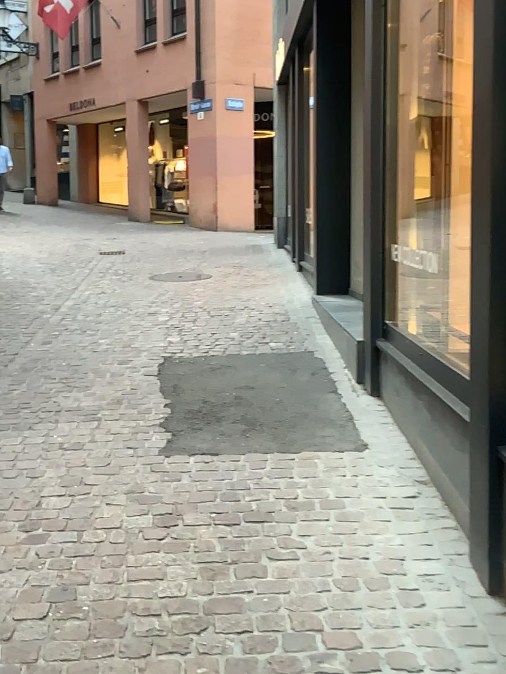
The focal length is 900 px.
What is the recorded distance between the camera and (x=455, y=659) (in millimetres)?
2382

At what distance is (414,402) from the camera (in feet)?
12.9

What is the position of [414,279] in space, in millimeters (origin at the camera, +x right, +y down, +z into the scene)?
(699, -249, 3946)

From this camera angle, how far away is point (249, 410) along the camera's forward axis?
461cm

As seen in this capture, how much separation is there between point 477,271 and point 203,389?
2.58 m

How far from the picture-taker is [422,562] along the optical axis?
2930mm

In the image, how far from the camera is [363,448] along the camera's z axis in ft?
13.2

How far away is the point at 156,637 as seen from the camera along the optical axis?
8.19 feet

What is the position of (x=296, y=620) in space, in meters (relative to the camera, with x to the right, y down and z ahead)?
(0.12, 0.79, 2.58)

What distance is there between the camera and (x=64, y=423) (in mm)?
4456

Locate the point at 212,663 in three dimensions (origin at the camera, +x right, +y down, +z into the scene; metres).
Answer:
(-0.11, 0.84, 2.37)

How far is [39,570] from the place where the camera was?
2888 mm

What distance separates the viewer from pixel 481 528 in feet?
9.05

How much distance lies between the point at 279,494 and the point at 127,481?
625mm
